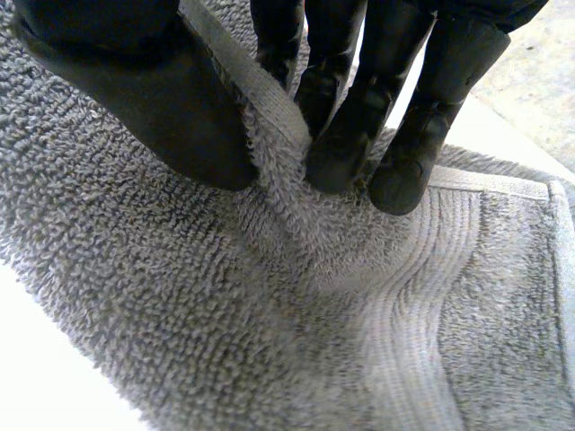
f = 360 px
**distance camera pixel 544,91
A: 52.5 centimetres
B: 12.2 centimetres
C: 32.3 centimetres
D: 19.9 centimetres**
A: 52.5 centimetres

**Quick one: depth of pixel 566,160?
A: 50.4 centimetres
B: 27.2 centimetres
C: 14.7 centimetres
D: 93.1 centimetres**
A: 50.4 centimetres

**What's the camera's distance to pixel 527,147?
A: 51.6 centimetres
B: 25.6 centimetres
C: 104.3 centimetres**
A: 51.6 centimetres

**what depth is pixel 530,142 at
A: 138.5 centimetres
B: 86.1 centimetres
C: 33.4 centimetres
D: 53.6 centimetres**
D: 53.6 centimetres

**Say the depth of pixel 551,15.
A: 51.7 centimetres
B: 18.7 centimetres
C: 31.1 centimetres
D: 85.9 centimetres**
A: 51.7 centimetres

